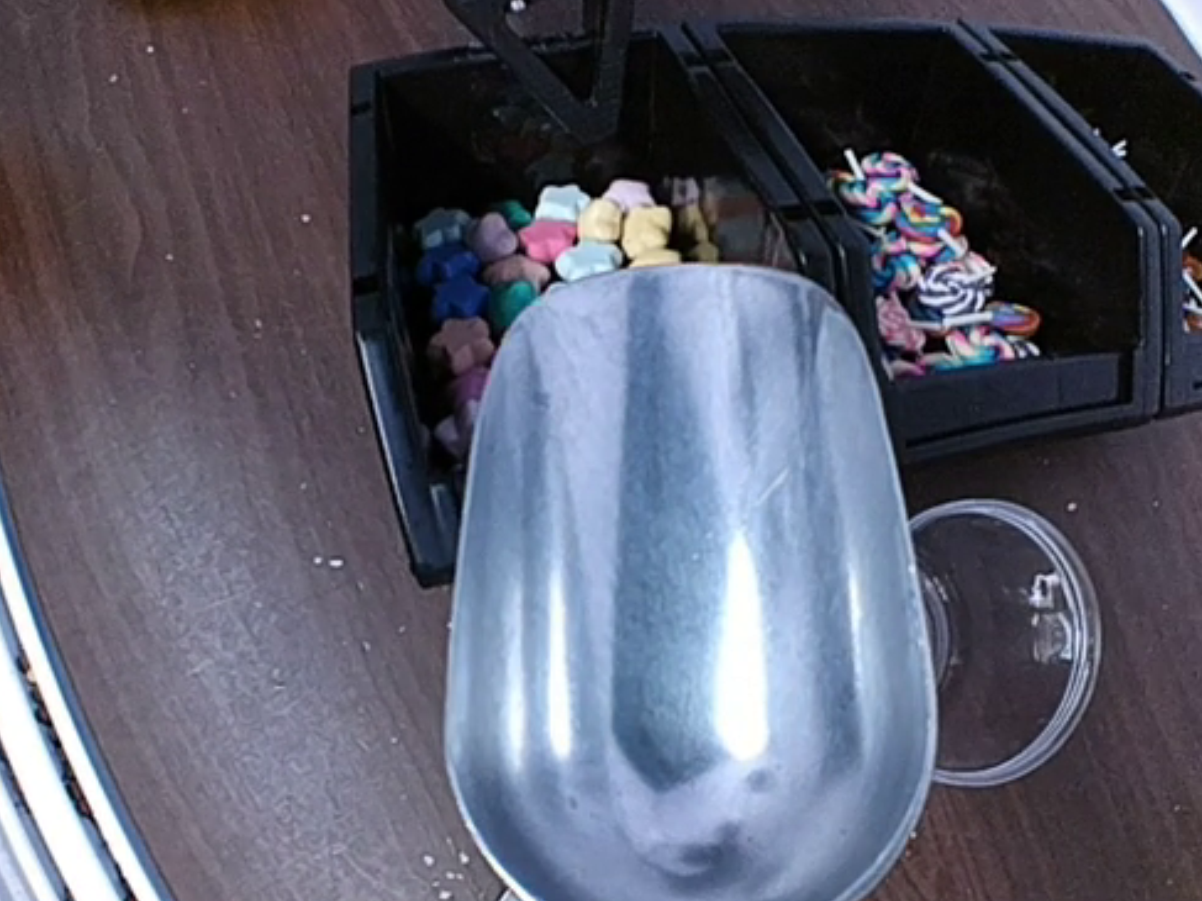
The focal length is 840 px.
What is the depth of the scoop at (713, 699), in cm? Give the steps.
True span ≈ 5.7 cm
Edge pixels: (447, 699), (931, 699)
Span in the image = 931 - 447 = 484 px
Distance = focal length * true span / span in the image = 840 * 5.7 / 484 = 9.9 cm
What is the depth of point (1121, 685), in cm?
34.6
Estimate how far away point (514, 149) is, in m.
0.284
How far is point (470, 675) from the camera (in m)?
0.097
